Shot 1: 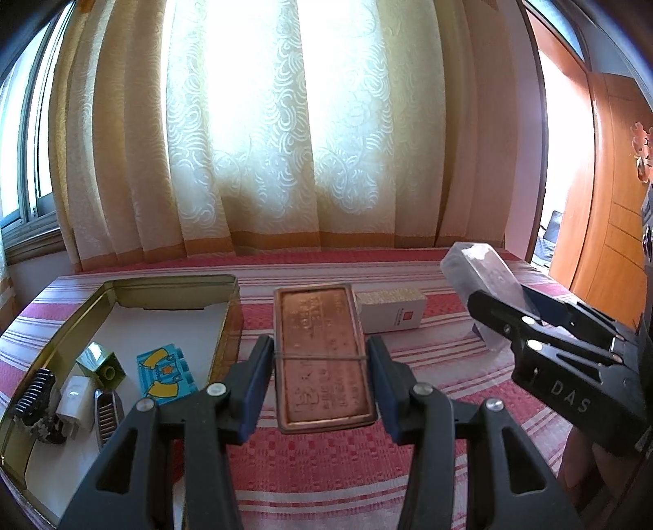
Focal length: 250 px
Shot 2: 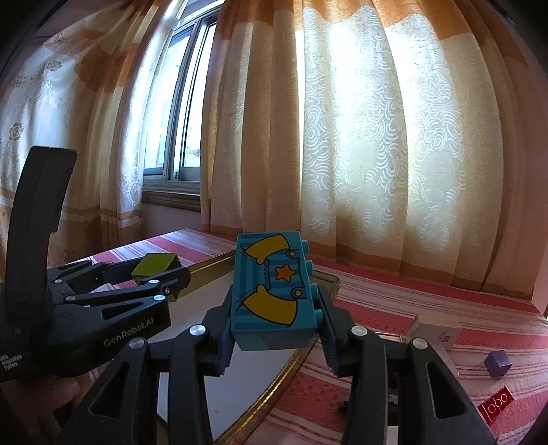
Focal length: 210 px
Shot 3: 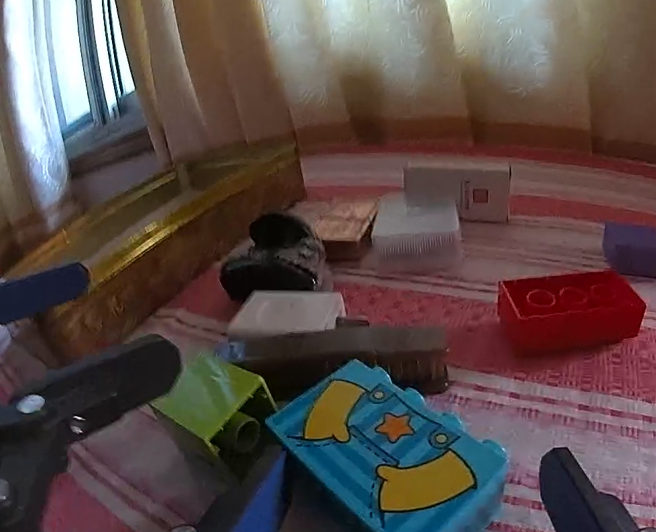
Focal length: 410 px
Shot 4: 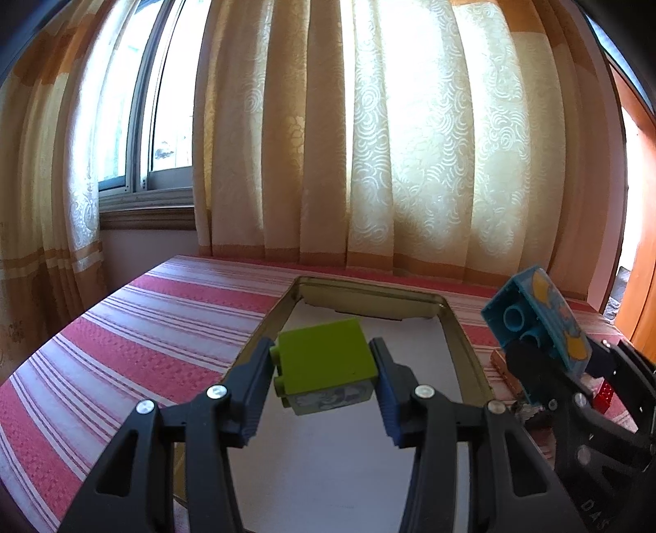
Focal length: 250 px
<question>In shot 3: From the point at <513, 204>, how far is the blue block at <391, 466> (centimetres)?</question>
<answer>roughly 26.8 centimetres</answer>
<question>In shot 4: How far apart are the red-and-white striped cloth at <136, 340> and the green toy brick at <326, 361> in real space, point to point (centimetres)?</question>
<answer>roughly 26.7 centimetres</answer>
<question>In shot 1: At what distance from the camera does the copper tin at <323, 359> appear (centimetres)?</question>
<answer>roughly 10.6 centimetres</answer>
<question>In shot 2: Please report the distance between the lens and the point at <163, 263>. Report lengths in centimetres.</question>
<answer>roughly 16.0 centimetres</answer>
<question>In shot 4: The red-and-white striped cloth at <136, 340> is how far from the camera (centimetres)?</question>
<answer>roughly 23.6 centimetres</answer>
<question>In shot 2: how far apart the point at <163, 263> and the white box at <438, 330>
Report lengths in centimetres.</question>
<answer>roughly 32.8 centimetres</answer>
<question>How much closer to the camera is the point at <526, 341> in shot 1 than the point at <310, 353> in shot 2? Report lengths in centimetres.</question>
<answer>13.0 centimetres</answer>
